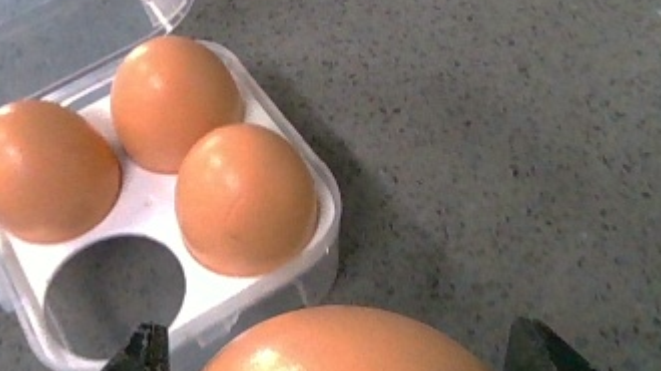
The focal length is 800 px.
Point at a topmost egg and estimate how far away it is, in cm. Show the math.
Pixel: (177, 91)
Endpoints: (119, 140), (218, 59)
Size in pixels = √((218 - 119)² + (140 - 59)²) = 128 px
Real size ≈ 4.1 cm
Distance from the camera = focal length × real size / size in pixels = 800 × 4.1 / 128 = 25.6 cm
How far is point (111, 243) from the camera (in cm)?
24.8
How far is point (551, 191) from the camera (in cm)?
26.9
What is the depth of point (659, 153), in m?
0.271
